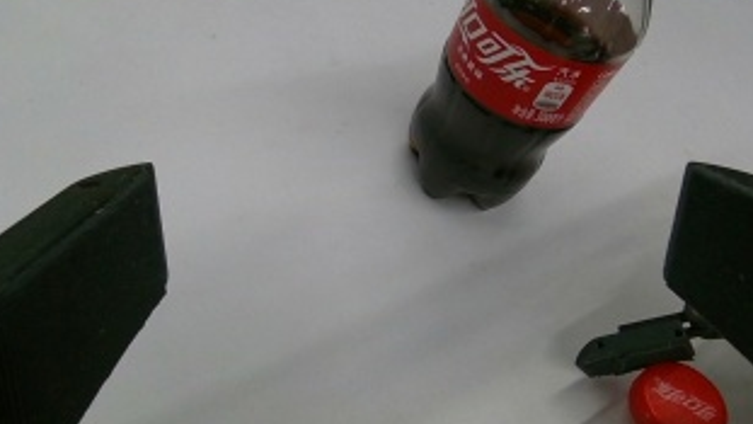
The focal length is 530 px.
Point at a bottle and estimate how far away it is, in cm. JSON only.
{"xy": [548, 27], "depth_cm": 17.1}
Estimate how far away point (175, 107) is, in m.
0.241
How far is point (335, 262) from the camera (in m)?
0.217
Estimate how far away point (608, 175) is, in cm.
28.9
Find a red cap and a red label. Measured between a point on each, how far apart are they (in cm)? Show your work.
Red cap: at (676, 405), depth ≈ 18.6 cm
Red label: at (538, 88), depth ≈ 18.2 cm
Difference across the image ≈ 12.3 cm
Depth difference = 18.6 - 18.2 = 0.4 cm
Distance = sqrt(difference across the image^2 + depth difference^2) = sqrt(12.3^2 + 0.4^2) = 12.3 cm
